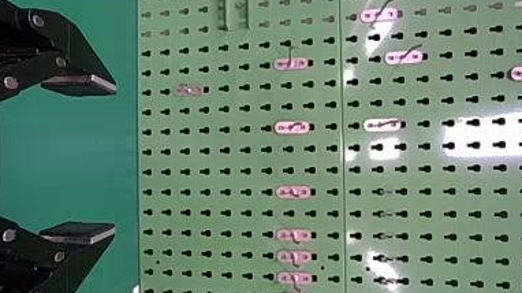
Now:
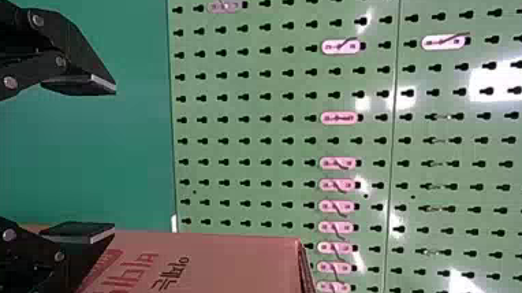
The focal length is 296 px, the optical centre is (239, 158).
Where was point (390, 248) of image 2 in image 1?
out of view
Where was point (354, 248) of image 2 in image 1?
out of view
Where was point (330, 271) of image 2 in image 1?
out of view
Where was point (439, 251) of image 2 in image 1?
out of view
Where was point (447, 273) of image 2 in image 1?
out of view
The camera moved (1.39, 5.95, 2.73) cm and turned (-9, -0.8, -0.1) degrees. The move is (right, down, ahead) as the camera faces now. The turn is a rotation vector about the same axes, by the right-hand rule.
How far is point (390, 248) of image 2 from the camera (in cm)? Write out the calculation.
In image 1: out of view, so can't triangulate
Depth ≈ 67.5 cm
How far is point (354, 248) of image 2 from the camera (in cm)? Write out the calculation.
In image 1: out of view, so can't triangulate
Depth ≈ 69.3 cm
